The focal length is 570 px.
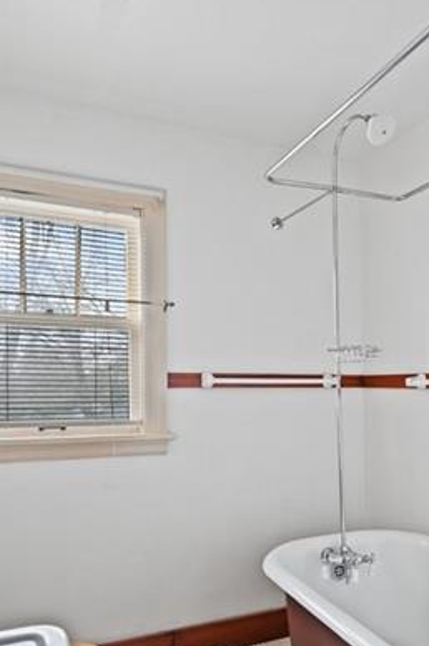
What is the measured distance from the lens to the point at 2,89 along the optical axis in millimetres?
2452

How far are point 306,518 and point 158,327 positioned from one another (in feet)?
3.87

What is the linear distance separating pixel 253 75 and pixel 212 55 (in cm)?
20

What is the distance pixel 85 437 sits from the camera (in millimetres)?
2407

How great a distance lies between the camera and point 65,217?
8.34 ft

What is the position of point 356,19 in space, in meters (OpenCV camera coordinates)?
(0.48, -1.00, 1.89)

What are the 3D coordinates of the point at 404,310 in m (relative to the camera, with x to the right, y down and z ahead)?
(0.92, -0.06, 2.64)

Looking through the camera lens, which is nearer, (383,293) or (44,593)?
(44,593)

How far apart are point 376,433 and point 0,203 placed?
1.99 metres

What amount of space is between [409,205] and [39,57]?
1643 millimetres

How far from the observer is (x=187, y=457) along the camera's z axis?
8.43 ft

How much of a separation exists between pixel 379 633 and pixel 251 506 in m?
0.81

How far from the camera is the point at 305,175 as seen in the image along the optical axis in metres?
2.94

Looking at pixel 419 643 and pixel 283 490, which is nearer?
pixel 419 643

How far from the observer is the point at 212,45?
2080mm

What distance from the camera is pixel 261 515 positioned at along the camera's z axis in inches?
105

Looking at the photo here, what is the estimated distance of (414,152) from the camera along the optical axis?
2627mm

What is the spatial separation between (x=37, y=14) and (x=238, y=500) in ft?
6.69

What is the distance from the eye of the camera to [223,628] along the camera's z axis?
2.52m

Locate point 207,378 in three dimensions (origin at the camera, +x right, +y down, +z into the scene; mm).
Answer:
(-22, 258, 2616)
